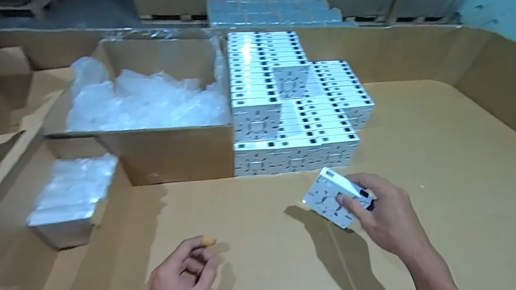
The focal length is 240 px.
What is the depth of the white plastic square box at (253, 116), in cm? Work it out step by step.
Opposite edges: (232, 119), (280, 119)
Actual size ≈ 8.9 cm
Size in the image = 280 − 232 = 48 px
Depth = focal length × actual size / size in the image = 240 × 8.9 / 48 = 44.5 cm
